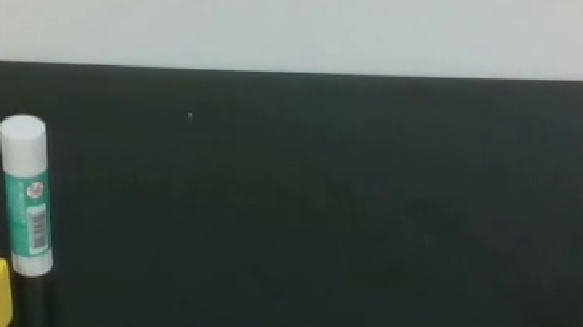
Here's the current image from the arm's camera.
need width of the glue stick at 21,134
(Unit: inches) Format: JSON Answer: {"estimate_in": 0.7}
